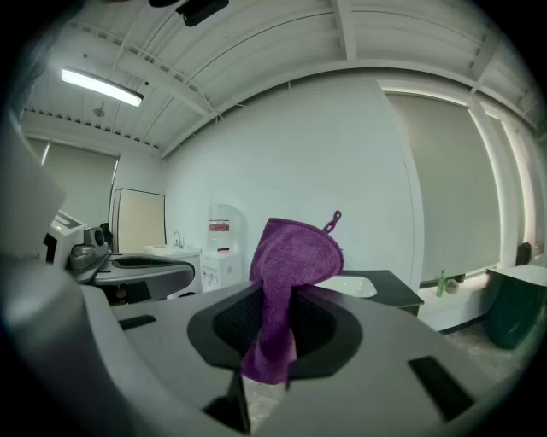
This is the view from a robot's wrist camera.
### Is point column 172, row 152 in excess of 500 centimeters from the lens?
no

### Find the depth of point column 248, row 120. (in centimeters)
142.5

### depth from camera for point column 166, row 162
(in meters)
2.604

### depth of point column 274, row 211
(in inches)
46.7

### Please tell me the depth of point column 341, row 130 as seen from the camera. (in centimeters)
95.9

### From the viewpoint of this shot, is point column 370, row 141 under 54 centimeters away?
no

